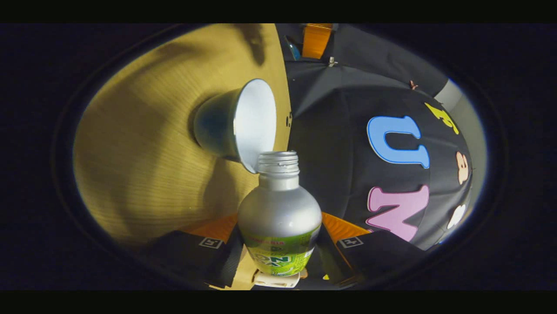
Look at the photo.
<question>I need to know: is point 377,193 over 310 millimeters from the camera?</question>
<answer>yes</answer>
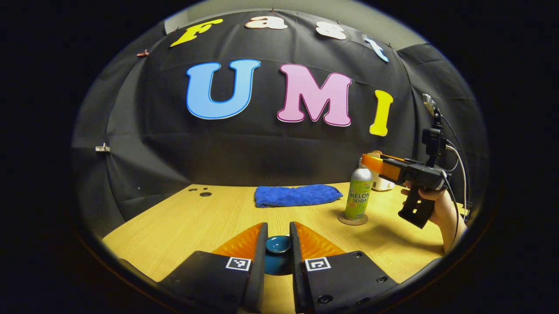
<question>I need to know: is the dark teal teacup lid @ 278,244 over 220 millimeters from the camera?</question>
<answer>no</answer>
